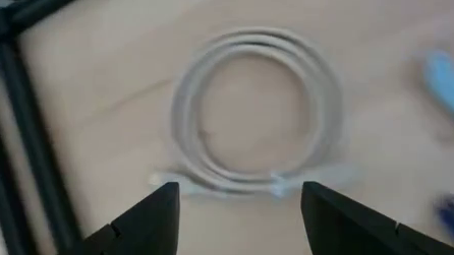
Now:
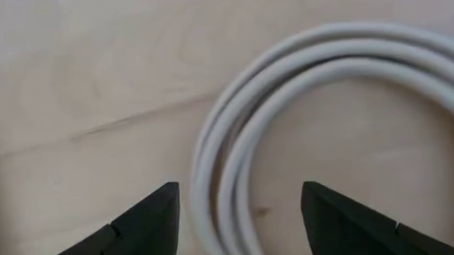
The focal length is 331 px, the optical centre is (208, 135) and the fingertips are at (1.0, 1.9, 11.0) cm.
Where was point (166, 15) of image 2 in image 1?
[151, 32]
